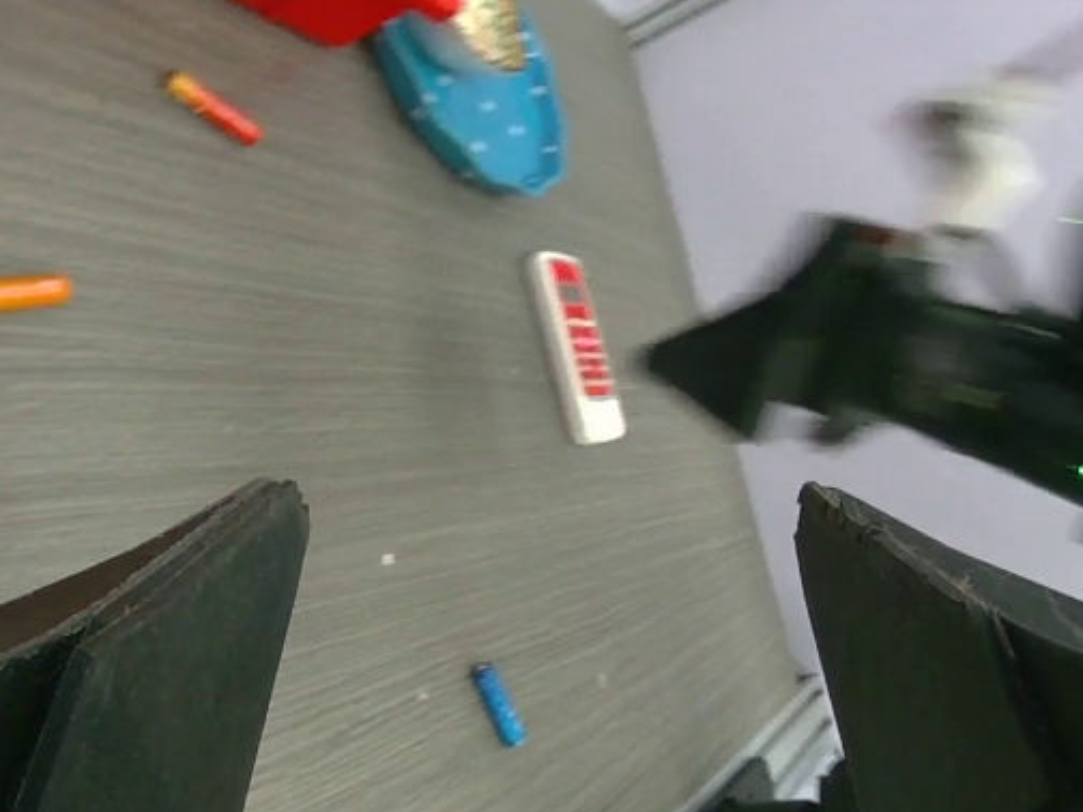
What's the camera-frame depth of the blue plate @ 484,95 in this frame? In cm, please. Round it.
It's 56 centimeters away.
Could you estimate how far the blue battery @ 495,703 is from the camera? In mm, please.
Roughly 405 millimeters.
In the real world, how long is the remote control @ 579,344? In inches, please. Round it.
Best guess, 5 inches.
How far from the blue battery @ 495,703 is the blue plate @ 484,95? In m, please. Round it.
Looks like 0.39 meters.
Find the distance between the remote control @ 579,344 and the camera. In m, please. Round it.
Maybe 0.57 meters.
